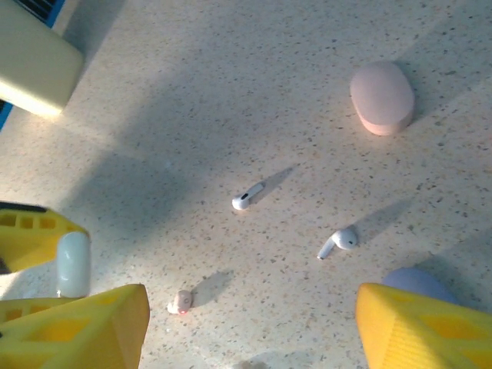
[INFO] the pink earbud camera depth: 27.3cm
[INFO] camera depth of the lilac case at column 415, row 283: 18.6cm
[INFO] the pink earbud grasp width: 1.7cm
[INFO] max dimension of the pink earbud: 2.6cm
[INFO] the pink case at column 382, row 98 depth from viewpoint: 23.0cm
